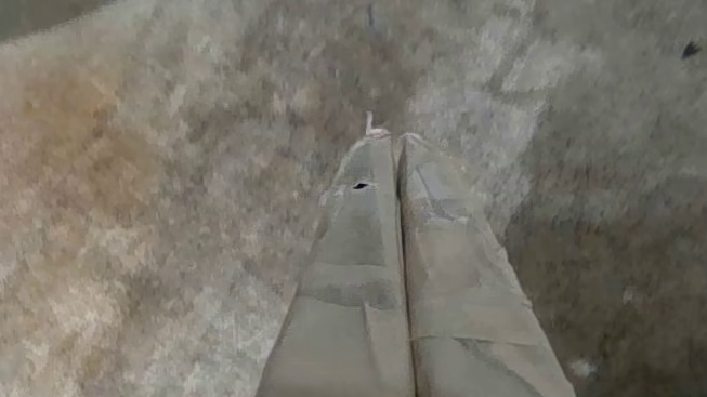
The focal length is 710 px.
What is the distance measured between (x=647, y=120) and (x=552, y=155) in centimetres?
7.9

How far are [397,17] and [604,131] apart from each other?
0.185 metres

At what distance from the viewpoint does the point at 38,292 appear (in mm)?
555

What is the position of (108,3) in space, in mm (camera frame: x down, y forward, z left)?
(-155, 545, 196)

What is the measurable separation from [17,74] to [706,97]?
546 millimetres

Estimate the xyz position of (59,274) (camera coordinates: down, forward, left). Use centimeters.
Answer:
(6.2, 55.5, 24.0)

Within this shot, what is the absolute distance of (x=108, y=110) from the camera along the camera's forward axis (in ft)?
1.800

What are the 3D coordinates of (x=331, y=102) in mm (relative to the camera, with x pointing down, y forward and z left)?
(-76, 550, 18)

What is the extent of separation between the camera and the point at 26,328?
0.557 meters

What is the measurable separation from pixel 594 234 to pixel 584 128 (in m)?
0.084

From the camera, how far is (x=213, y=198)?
1.814 ft

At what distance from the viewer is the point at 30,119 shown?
0.549 meters

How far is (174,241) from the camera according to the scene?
554mm

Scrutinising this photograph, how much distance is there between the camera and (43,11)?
21.44 inches

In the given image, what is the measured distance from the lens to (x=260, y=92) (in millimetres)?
549

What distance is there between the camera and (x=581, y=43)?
0.550 metres

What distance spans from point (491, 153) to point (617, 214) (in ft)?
0.366

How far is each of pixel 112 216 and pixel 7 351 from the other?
142 millimetres
